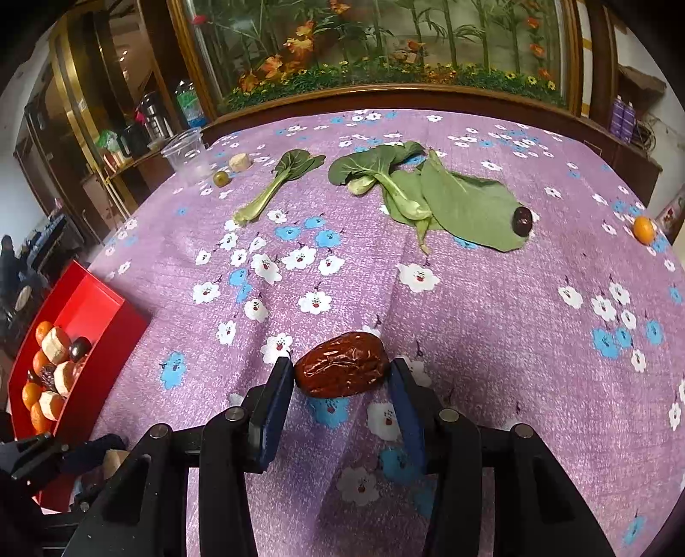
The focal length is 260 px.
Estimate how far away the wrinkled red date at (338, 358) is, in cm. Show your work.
Physical span ≈ 2.8 cm
Edge pixels: (332, 338), (350, 396)
Apparent span = √((350 − 332)² + (396 − 338)²) = 61 px
Distance = focal length × physical span / apparent span = 260 × 2.8 / 61 = 11.9 cm
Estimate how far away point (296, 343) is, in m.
0.147
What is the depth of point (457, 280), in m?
0.155
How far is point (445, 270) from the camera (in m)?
0.162
